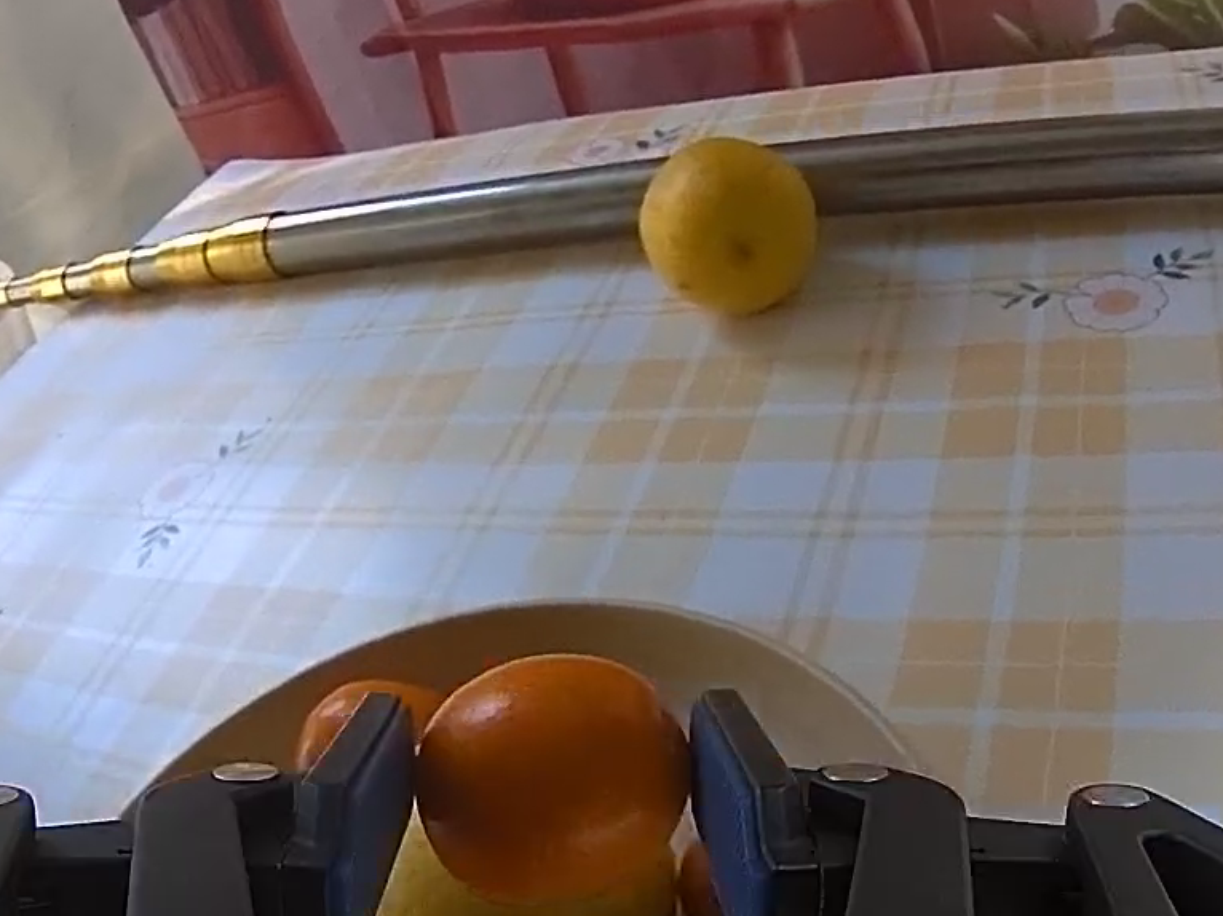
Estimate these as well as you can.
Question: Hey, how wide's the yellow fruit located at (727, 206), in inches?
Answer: Around 2.2 inches, I'd say.

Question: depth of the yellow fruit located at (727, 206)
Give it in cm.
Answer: It's roughly 35.1 centimetres from the lens.

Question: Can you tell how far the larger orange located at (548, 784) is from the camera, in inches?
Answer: The camera is 4.9 inches from the larger orange located at (548, 784).

